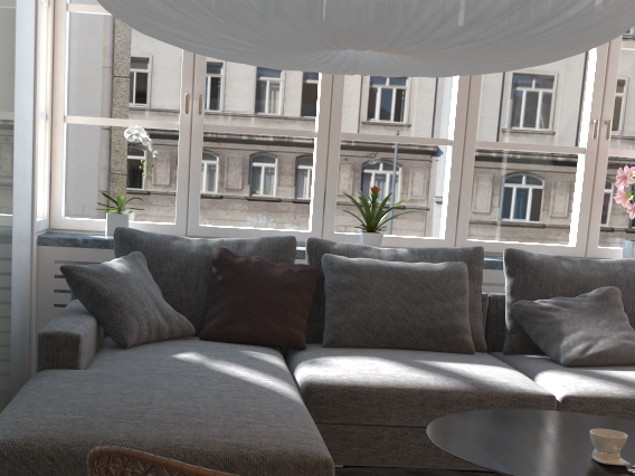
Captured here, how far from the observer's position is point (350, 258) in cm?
440

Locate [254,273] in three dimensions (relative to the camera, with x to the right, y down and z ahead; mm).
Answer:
(-273, 153, 4278)

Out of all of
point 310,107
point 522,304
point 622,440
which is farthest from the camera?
point 310,107

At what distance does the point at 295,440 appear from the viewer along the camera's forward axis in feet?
8.83

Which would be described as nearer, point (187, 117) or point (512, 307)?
point (512, 307)

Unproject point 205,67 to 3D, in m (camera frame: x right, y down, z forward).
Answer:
(-0.56, -0.83, 4.97)

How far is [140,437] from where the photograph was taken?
2604 millimetres

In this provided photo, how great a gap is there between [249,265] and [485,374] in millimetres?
1129

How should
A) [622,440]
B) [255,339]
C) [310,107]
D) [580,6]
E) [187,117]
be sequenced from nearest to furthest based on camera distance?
1. [580,6]
2. [622,440]
3. [255,339]
4. [187,117]
5. [310,107]

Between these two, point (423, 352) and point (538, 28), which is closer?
point (538, 28)

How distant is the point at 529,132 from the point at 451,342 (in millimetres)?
51374

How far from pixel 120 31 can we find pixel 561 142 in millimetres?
26596

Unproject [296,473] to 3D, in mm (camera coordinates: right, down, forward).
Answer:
(-53, 624, 2579)

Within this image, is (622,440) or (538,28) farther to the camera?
(622,440)

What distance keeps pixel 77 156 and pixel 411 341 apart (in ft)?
193

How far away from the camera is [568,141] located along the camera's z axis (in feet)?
176

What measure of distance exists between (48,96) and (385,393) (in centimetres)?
234

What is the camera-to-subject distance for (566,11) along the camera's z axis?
2265mm

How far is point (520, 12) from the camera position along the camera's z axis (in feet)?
7.27

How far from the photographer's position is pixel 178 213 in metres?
4.99

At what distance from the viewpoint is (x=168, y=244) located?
4395 mm

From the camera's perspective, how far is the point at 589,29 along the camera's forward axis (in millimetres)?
2407

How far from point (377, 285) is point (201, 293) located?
0.76 metres
